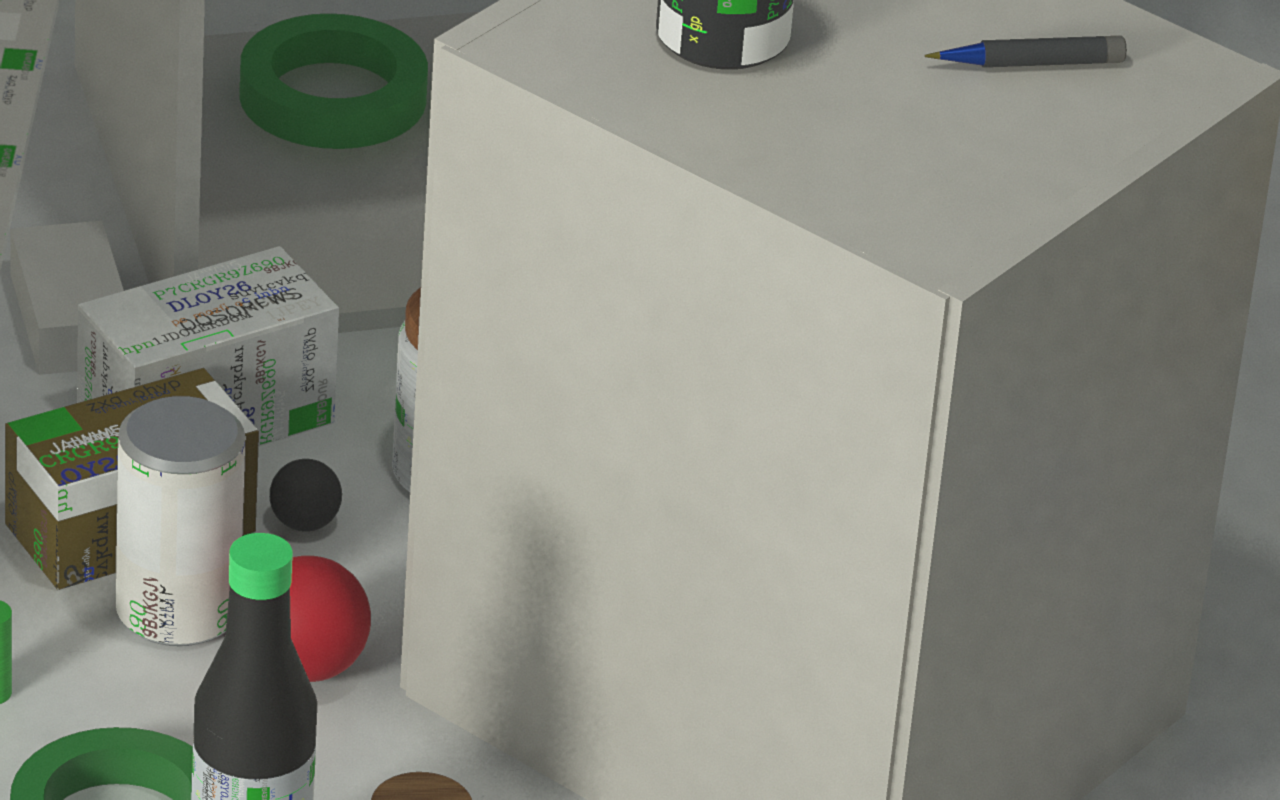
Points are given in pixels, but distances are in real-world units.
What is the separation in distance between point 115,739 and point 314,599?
0.130 metres

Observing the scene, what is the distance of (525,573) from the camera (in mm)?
2884

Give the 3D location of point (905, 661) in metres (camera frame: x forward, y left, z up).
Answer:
(2.735, -0.128, -0.126)

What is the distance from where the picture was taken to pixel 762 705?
2.811 metres

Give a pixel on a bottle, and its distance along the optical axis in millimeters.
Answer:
[256, 689], 2727 millimeters

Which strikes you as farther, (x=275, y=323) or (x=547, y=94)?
(x=275, y=323)

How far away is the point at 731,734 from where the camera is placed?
2.836 meters

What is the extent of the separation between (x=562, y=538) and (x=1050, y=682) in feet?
0.843

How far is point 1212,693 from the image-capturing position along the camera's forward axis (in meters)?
3.037

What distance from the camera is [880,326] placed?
264.2 cm

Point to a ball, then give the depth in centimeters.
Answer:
[305, 494], 307.3 centimeters

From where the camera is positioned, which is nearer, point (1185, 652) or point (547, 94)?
point (547, 94)

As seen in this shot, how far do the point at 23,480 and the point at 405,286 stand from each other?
1.045 feet

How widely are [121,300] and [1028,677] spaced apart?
1.940 feet

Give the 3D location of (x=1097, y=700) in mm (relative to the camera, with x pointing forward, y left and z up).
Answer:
(2920, -236, -155)

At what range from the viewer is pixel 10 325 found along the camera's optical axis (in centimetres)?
323.7

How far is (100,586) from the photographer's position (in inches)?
119.99

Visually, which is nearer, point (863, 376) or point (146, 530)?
point (863, 376)

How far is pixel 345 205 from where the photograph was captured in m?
3.333
